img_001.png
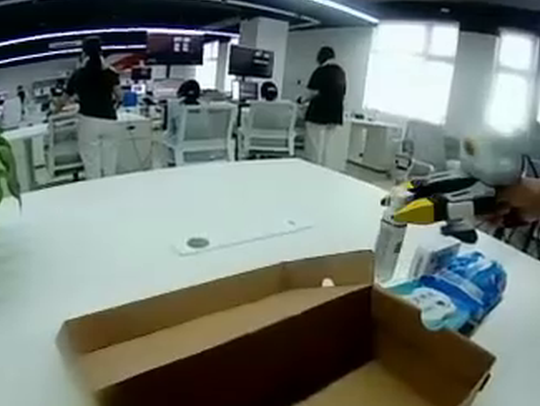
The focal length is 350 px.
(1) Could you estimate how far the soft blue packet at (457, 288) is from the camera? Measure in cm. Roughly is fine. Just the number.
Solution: 45
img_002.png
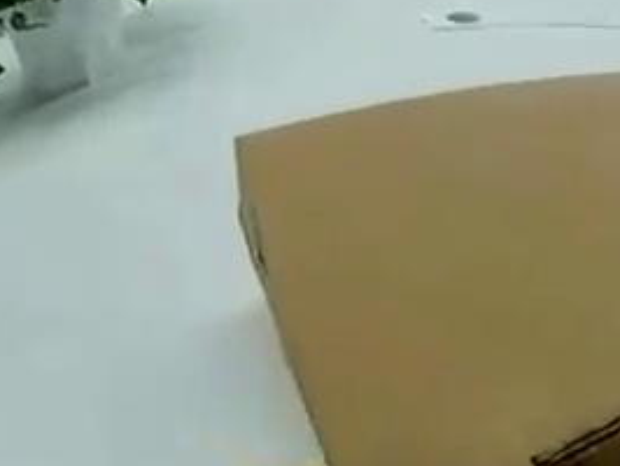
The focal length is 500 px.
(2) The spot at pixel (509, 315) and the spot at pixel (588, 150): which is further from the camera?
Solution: spot at pixel (588, 150)
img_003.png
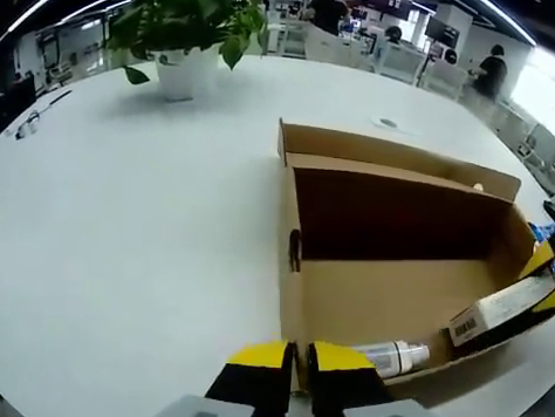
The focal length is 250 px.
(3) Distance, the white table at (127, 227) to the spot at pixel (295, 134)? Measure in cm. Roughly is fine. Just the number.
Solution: 24
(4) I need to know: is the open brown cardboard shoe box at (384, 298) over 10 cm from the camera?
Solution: yes
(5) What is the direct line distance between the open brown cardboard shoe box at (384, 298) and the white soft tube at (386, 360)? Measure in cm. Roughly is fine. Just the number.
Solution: 7
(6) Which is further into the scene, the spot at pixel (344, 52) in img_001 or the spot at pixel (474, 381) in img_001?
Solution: spot at pixel (344, 52) in img_001
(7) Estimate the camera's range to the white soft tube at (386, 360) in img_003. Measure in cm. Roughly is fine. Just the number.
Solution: 14
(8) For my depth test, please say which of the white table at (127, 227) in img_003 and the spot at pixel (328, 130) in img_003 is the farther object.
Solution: spot at pixel (328, 130) in img_003
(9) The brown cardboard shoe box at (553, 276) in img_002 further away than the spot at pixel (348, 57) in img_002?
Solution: no
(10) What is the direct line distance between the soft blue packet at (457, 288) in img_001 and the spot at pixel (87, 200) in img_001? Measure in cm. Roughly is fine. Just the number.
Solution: 84
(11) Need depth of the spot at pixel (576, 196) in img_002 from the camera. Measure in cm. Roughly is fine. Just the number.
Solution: 14
